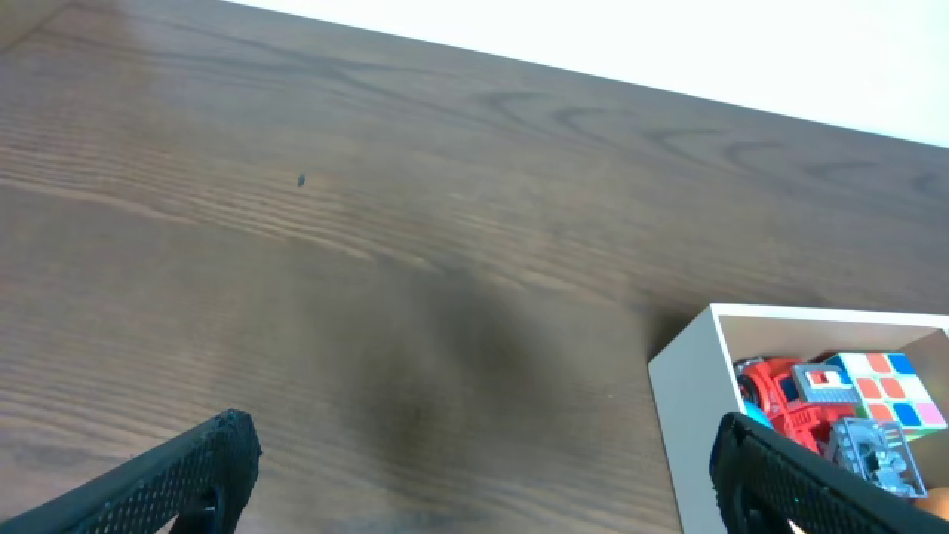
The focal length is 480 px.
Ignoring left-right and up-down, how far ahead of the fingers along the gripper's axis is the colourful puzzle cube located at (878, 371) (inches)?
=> Still 8.2 inches.
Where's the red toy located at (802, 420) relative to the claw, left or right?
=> It's right for the red toy located at (802, 420).
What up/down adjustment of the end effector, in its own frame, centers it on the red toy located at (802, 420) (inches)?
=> It's 6.3 inches down.
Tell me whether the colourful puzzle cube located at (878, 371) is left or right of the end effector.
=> I'm going with right.
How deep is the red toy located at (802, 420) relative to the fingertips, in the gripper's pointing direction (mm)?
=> Approx. 172 millimetres.
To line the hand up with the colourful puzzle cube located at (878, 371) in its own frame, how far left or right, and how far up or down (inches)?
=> Shift 11.5 inches right and 5.9 inches down.
